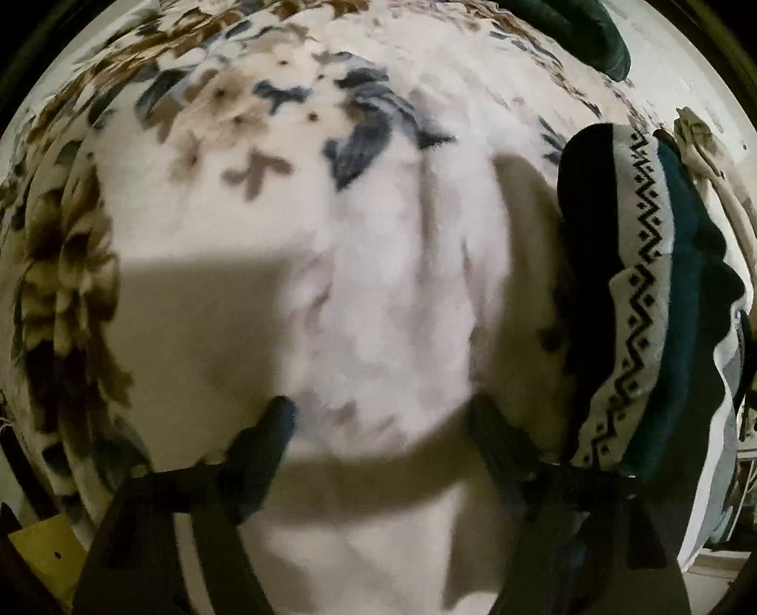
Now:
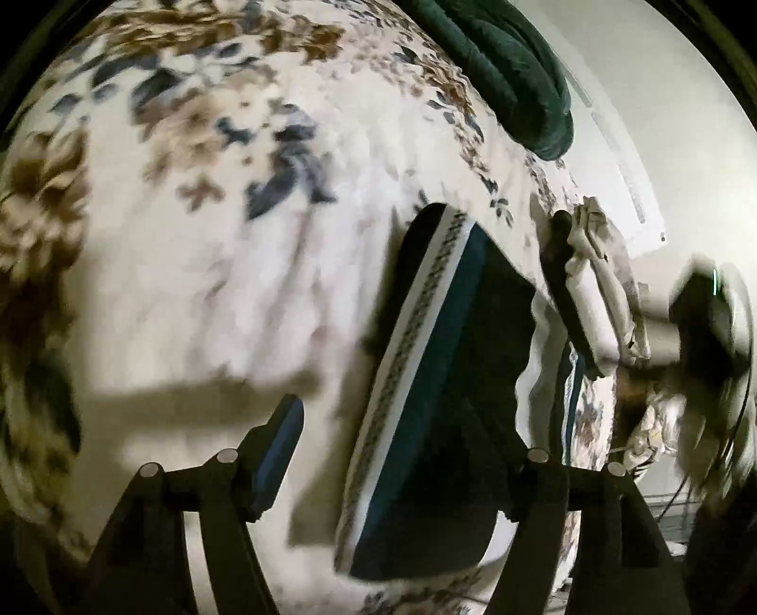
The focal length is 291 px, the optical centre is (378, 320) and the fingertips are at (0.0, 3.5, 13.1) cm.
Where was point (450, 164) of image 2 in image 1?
[549, 90]
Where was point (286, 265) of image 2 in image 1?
[417, 242]
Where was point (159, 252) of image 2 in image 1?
[218, 265]
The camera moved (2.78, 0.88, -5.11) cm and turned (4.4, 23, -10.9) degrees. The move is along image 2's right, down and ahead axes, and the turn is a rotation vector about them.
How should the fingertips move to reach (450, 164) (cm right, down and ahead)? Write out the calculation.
In image 1: (549, 90)
Lens distortion: too large to triangulate
Depth by eye ≈ 27.9 cm
Right of the camera ≈ 7.8 cm
Down from the camera ≈ -17.1 cm
From the fingertips = (right, down, depth) − fingertips = (7.8, -17.1, 27.9) − (0.0, 3.5, 13.1) = (7.8, -20.6, 14.8) cm
Between the fingers? no
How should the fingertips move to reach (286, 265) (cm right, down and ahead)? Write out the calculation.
In image 1: (417, 242)
Lens distortion: too large to triangulate
Depth by eye ≈ 14.8 cm
Right of the camera ≈ -4.9 cm
Down from the camera ≈ -2.9 cm
From the fingertips = (right, down, depth) − fingertips = (-4.9, -2.9, 14.8) − (0.0, 3.5, 13.1) = (-4.9, -6.4, 1.7) cm
Between the fingers? no
